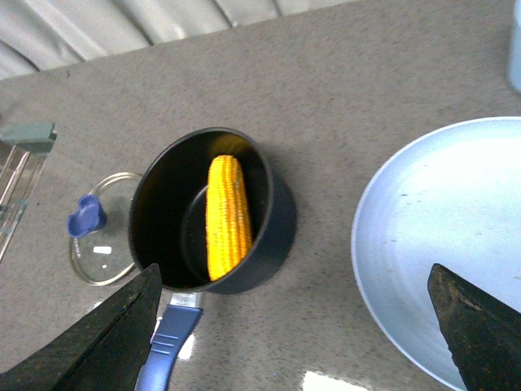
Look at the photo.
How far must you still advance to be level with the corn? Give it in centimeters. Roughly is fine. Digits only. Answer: 20
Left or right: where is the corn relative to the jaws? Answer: left
